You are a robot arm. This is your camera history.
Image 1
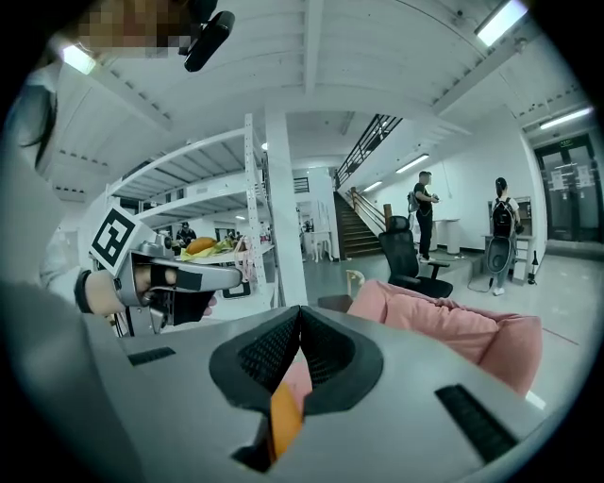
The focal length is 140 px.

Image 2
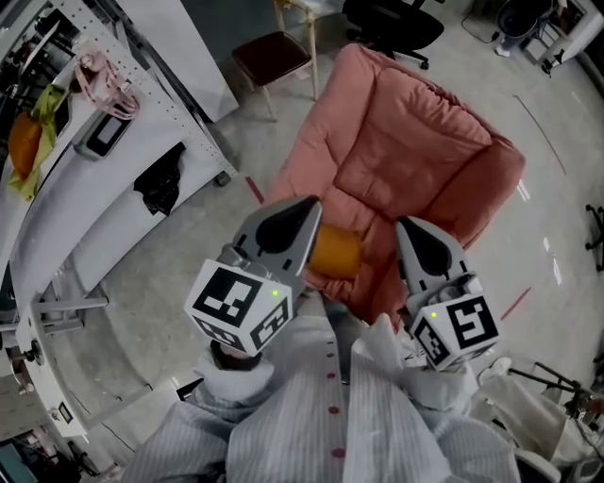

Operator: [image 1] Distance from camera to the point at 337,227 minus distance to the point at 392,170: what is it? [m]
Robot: -0.59 m.
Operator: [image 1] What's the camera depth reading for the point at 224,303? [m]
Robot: 1.02 m.
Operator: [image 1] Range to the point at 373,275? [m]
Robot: 2.39 m.
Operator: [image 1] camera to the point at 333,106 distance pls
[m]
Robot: 1.35 m.
